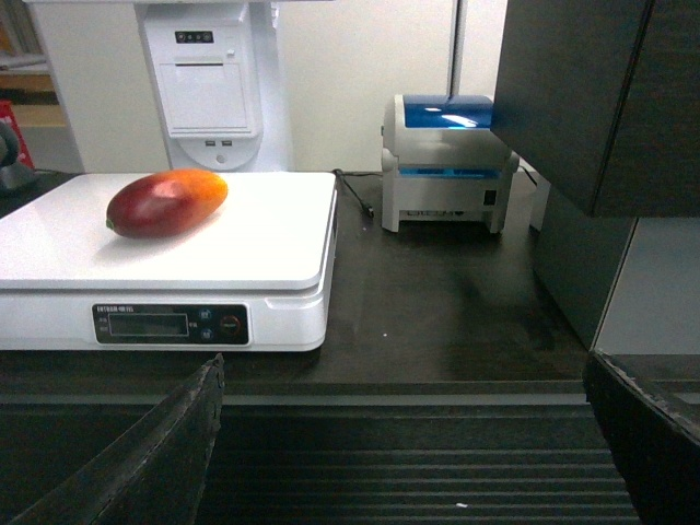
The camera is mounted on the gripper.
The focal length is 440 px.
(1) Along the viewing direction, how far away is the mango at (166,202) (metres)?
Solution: 0.398 metres.
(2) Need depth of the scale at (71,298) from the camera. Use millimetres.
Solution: Roughly 364 millimetres from the viewpoint.
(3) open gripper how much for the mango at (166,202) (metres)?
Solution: The mango at (166,202): about 0.062 metres.
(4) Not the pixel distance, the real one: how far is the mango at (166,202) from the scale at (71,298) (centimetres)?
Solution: Close to 11.1 centimetres.
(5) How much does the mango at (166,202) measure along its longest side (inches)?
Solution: Somewhere around 4.5 inches.
